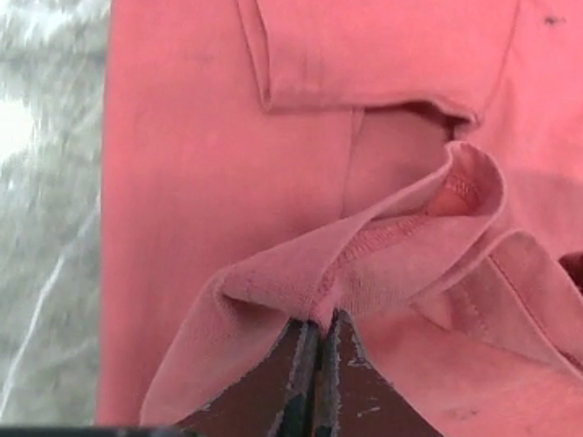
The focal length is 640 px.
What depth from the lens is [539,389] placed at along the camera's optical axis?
0.666ft

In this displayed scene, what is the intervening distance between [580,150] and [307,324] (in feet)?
0.741

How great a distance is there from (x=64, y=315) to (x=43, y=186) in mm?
47

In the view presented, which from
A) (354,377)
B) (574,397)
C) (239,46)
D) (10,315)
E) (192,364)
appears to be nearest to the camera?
(354,377)

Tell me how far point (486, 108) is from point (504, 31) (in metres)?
0.042

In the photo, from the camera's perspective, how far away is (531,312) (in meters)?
0.187

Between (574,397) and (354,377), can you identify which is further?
(574,397)

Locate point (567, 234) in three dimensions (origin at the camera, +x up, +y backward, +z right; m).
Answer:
(-0.008, -0.302, 0.136)

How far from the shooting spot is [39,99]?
229 mm

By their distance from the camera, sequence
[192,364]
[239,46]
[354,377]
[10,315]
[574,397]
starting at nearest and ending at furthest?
[354,377] → [192,364] → [574,397] → [10,315] → [239,46]

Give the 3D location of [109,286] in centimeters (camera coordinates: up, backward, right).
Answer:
(-2.5, -23.8, -6.6)

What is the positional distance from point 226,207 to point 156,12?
0.248 ft

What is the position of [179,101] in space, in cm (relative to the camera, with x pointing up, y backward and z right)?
(4.4, -24.5, -4.1)

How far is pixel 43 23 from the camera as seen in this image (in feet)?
0.749

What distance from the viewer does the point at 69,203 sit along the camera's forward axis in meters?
0.234

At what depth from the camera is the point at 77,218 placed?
235 millimetres

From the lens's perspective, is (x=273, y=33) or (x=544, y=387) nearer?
(x=544, y=387)

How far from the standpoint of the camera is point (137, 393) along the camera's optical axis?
9.38 inches

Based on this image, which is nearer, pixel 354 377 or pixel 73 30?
pixel 354 377

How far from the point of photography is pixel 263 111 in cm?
25.6

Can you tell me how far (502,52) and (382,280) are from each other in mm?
185

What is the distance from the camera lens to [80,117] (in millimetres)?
234

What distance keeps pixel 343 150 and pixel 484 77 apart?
0.077m
